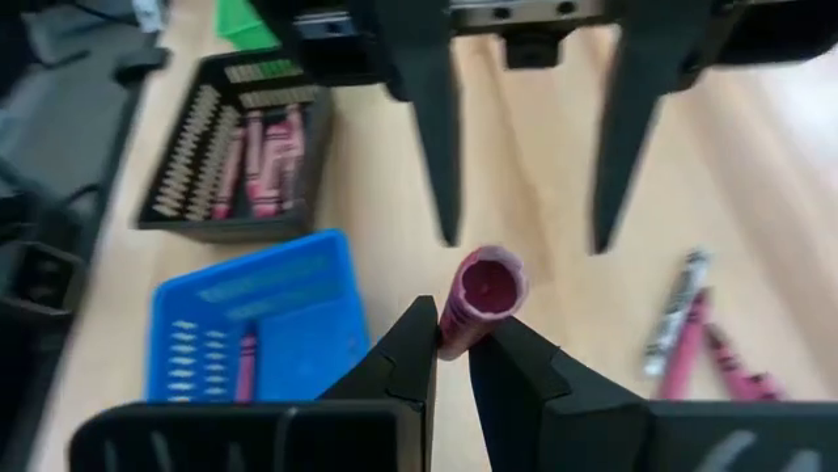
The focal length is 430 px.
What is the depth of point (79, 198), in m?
0.360
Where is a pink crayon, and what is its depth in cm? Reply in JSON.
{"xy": [678, 366], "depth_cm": 21.5}
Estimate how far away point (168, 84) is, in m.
0.416
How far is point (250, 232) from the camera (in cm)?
26.9
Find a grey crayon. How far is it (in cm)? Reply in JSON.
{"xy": [694, 274], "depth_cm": 23.4}
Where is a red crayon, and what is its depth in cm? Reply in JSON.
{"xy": [478, 315], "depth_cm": 6.3}
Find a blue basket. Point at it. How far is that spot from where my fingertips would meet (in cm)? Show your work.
Where the fingertips would meet: at (457, 311), depth: about 10.9 cm
Blue basket: at (283, 290), depth: about 25.6 cm
Forward = object depth - fingertip depth = 25.6 - 10.9 = 14.7 cm
Right of the fingertips: about -9.1 cm
Down from the fingertips: about 1.2 cm
Total distance = sqrt(forward^2 + right^2 + down^2) = sqrt(14.7^2 + (-9.1)^2 + 1.2^2) = 17.3 cm
